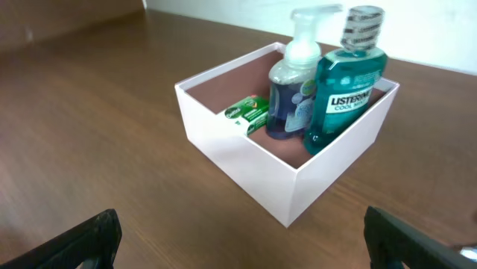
Taking x to grow rightward, would the offset dx = x_object - x_centre for the teal bottle at (350,69) be positive or negative? Format: JSON Answer: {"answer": "positive"}
Of the two sideways gaps around the teal bottle at (350,69), is the gap to the left border the larger one? Format: JSON Answer: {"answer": "yes"}
